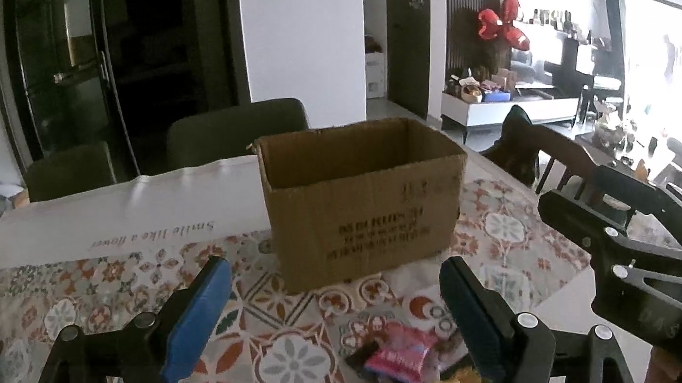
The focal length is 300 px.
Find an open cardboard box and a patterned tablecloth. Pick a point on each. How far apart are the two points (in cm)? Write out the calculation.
Open cardboard box: at (363, 199), depth ≈ 30.4 cm
Patterned tablecloth: at (289, 355), depth ≈ 27.8 cm
Difference across the image ≈ 18.4 cm
Depth difference = 30.4 - 27.8 = 2.6 cm
Straight-line distance = √(difference across the image² + depth difference²) = √(18.4² + 2.6²) = 18.6 cm
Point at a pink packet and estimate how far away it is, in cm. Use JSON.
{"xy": [399, 355], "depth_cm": 24.6}
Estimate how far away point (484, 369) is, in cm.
6.5
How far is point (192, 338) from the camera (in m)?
0.074
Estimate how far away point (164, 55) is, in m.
1.284
